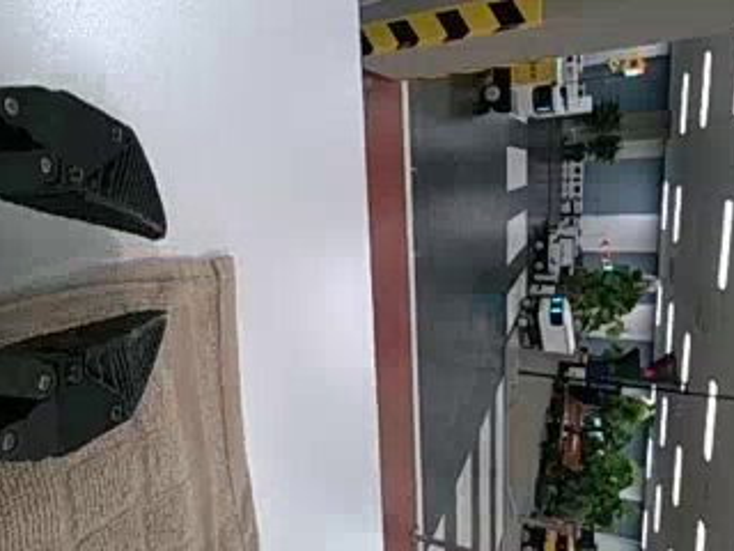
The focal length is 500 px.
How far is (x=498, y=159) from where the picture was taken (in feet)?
18.755

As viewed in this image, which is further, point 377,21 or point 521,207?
point 521,207

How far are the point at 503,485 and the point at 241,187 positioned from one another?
22.238 feet

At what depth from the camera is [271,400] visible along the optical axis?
0.990ft

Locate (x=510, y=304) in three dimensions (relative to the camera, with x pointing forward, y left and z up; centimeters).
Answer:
(680.0, -190.8, -38.3)

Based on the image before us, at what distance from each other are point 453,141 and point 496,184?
6.262 feet

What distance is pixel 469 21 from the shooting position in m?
1.795

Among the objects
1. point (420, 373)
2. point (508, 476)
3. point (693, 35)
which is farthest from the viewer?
point (508, 476)

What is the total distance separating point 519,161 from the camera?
7208 mm

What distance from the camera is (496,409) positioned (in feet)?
19.368

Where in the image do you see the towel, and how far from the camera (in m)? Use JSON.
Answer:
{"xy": [193, 458], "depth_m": 0.230}

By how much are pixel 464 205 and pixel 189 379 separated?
4209 millimetres

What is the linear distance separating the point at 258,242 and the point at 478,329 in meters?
4.823

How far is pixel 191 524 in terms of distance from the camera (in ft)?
0.755

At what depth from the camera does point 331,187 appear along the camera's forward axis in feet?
1.181

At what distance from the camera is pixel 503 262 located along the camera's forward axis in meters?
6.228

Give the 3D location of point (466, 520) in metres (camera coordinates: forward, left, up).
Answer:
(4.564, -0.898, -2.219)

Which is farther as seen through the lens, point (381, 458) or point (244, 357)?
point (381, 458)
